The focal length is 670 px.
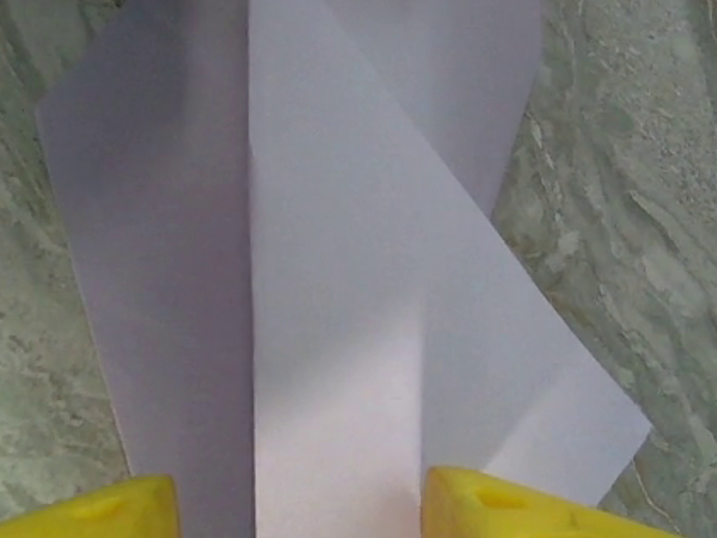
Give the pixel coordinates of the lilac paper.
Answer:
[327, 269]

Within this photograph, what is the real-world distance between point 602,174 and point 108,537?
0.545ft

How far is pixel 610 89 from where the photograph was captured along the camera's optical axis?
0.209 m

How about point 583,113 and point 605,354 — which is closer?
point 605,354

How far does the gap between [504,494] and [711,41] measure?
0.732 ft

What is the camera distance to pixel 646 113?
0.702ft

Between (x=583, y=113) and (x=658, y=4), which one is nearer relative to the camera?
(x=583, y=113)

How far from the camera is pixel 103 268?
117 millimetres

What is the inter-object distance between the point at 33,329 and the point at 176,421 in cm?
2.9

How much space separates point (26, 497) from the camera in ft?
0.335

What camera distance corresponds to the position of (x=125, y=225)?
11.9 cm

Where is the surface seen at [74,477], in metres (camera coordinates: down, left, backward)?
(0.035, 0.047, -0.106)

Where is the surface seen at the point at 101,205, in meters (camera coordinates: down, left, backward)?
(-0.012, 0.048, -0.119)

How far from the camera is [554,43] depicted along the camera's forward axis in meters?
0.204

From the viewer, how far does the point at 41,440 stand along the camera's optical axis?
0.106 metres

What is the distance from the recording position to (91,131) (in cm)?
12.3
